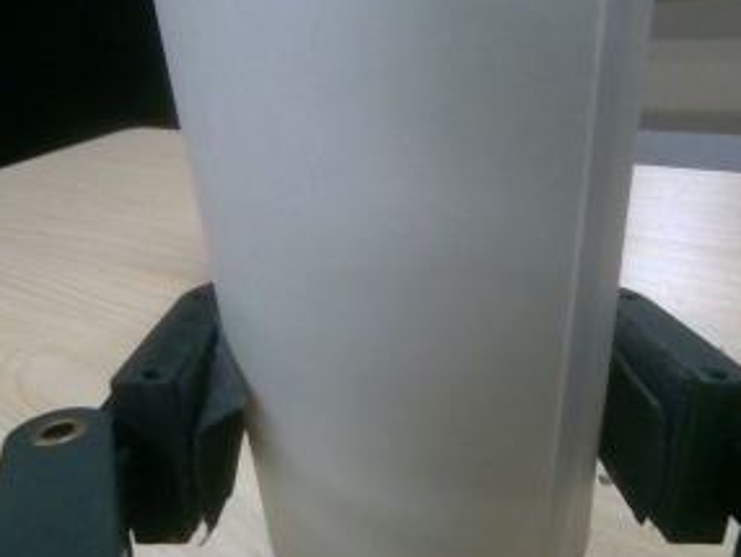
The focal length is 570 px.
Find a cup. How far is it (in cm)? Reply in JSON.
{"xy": [410, 265], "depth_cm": 5.3}
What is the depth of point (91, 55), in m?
1.296
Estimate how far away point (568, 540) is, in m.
0.075
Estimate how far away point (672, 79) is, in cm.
137.2
